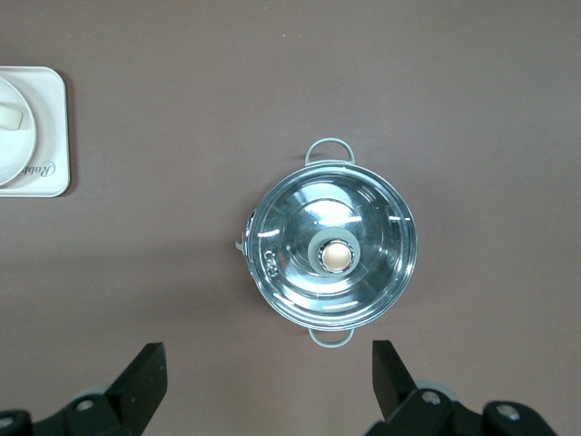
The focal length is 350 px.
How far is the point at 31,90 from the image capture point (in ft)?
1.971

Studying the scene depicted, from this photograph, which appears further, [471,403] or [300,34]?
[471,403]

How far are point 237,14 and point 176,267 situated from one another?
45.5 cm

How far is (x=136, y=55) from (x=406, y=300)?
2.120 feet

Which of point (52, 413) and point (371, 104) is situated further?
point (52, 413)

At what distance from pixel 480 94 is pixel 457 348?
46.5cm

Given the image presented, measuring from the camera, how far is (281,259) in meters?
0.564

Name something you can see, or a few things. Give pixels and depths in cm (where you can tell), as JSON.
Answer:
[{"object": "plate", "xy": [14, 160], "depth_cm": 61.0}, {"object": "pot", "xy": [329, 283]}]

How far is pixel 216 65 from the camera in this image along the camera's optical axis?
60.5 centimetres

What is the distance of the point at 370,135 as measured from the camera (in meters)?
0.617

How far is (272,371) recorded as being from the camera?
2.158 ft

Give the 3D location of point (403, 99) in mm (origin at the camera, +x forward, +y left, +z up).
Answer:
(612, -194, 210)

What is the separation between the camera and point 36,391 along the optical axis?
0.656 metres

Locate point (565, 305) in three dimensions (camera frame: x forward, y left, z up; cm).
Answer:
(64.9, -50.8, -16.1)

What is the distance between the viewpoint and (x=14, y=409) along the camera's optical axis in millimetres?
655

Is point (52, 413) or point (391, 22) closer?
point (391, 22)

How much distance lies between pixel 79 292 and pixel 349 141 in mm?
561

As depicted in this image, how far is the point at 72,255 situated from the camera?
0.633 m
